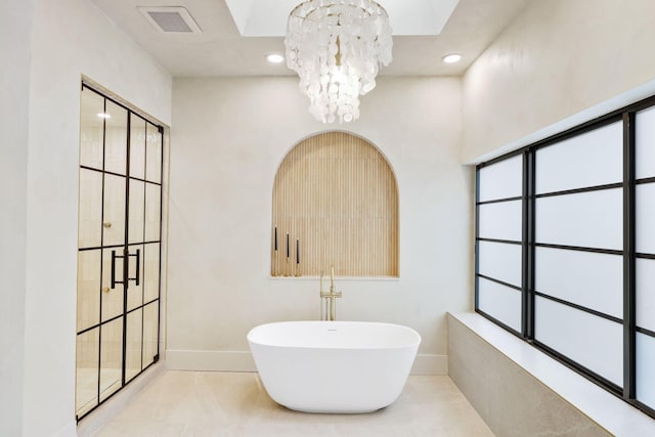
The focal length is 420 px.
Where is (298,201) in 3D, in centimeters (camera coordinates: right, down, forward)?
(-29, -17, 414)

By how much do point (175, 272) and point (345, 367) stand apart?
195cm

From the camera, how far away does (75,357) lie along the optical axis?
98.3 inches

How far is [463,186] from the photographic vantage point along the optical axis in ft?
12.8

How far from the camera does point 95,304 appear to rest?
2.77 meters

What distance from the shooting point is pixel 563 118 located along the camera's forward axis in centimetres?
217

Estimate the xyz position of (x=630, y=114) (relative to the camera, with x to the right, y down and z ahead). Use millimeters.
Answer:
(1345, -463, 1879)

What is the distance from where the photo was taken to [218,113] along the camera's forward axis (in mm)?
3961

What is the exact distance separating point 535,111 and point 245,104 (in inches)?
99.0

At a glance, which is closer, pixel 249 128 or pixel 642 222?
pixel 642 222

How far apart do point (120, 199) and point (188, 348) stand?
1.59m

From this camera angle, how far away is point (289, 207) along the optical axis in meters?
4.14

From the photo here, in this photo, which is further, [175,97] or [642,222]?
[175,97]

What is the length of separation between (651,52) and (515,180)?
163 cm

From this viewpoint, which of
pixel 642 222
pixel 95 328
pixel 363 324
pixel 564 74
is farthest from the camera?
pixel 363 324

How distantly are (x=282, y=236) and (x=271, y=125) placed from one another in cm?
107

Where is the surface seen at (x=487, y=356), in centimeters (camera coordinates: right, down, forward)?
(109, 94, 287)

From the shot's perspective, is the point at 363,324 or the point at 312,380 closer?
the point at 312,380

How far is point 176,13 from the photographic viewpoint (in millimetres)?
2756

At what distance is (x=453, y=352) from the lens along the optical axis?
3.66 meters

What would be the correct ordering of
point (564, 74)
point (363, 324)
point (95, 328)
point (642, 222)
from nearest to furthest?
point (642, 222)
point (564, 74)
point (95, 328)
point (363, 324)

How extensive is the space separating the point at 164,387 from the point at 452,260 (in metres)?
2.72

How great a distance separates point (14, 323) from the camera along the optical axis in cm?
67
